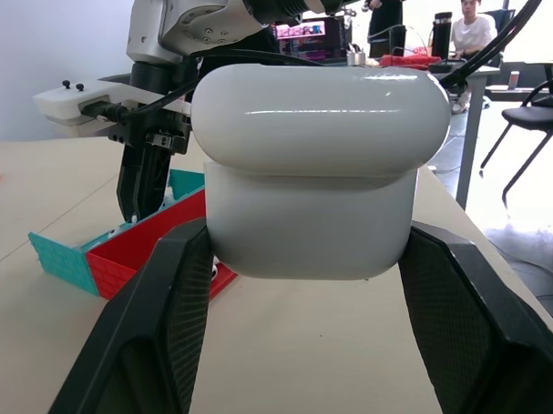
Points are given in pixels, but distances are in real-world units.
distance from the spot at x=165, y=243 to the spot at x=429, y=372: 6.4 centimetres
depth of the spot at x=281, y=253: 8.6 centimetres
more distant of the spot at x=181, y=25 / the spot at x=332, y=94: the spot at x=181, y=25
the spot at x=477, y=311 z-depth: 6.1 centimetres
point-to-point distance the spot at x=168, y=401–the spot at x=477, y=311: 5.7 centimetres
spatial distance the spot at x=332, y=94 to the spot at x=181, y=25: 24.9 centimetres
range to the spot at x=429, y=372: 7.7 centimetres
